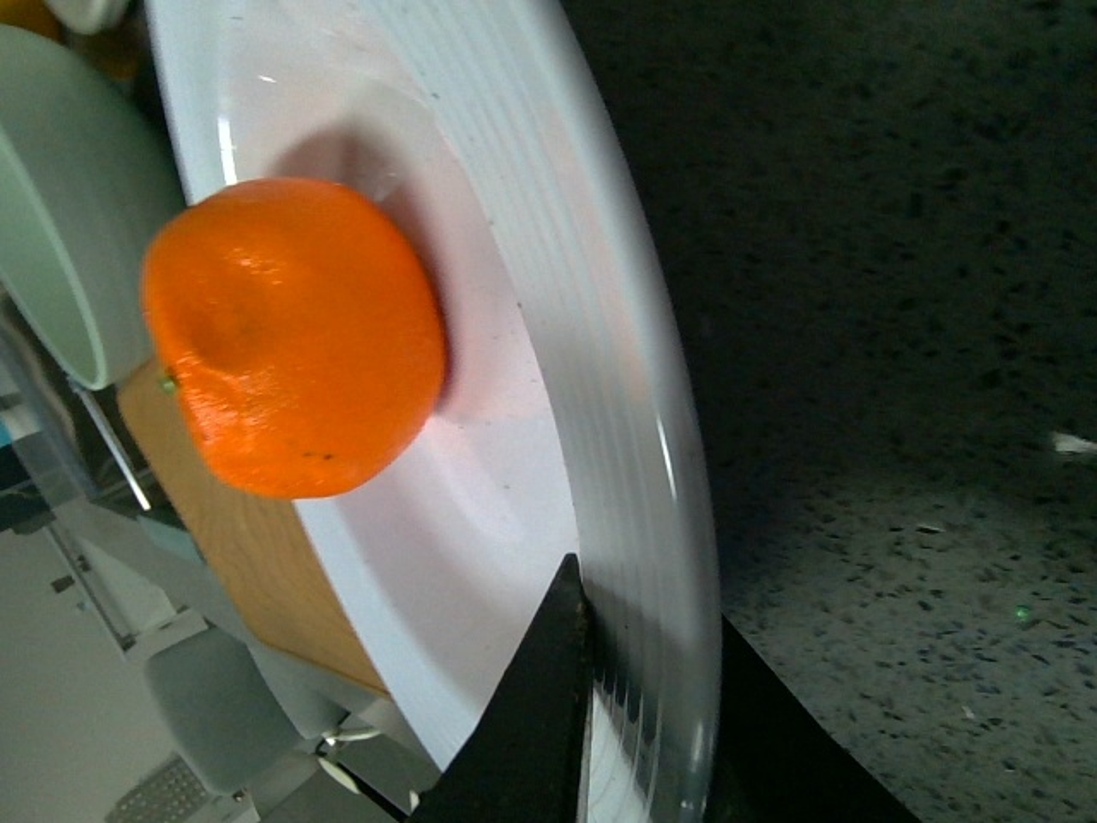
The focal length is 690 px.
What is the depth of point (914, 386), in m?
0.107
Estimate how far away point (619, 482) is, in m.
0.072
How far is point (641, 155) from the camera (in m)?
0.121
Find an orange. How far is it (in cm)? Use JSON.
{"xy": [295, 318], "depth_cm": 13.1}
